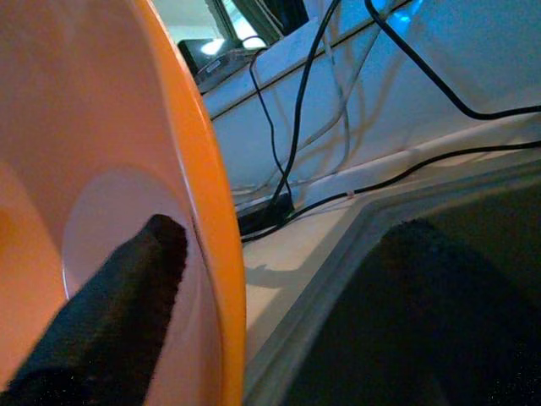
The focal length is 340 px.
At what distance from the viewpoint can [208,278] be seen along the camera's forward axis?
0.071 metres

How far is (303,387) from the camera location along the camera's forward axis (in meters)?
0.217

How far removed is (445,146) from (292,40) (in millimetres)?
236

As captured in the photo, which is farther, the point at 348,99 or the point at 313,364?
the point at 348,99

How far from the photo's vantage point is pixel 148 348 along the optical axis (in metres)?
0.068

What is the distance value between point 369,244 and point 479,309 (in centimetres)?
27.4

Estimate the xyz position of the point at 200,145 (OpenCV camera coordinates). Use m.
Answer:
(-0.015, -0.012, 0.074)

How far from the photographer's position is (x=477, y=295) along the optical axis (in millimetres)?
70

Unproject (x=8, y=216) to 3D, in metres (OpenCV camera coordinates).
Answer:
(-0.130, 0.009, 0.167)

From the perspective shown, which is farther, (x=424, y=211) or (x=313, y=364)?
(x=424, y=211)

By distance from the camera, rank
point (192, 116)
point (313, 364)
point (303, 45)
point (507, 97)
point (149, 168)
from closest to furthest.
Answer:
1. point (192, 116)
2. point (149, 168)
3. point (313, 364)
4. point (507, 97)
5. point (303, 45)

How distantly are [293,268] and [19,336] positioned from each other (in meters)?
0.255

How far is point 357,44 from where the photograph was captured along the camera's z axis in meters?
0.410

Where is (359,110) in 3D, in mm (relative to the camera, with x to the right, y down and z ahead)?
(119, -117, 448)

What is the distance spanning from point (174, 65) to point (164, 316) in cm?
5.7

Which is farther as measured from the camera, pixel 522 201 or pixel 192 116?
pixel 522 201

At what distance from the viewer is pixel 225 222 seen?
0.073 m

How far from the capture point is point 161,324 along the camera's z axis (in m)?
0.075

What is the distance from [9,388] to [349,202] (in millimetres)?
446

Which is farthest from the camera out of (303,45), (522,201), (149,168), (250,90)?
(250,90)

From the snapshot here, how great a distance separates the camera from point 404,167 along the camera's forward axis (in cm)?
44.5

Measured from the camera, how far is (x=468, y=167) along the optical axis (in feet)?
1.265
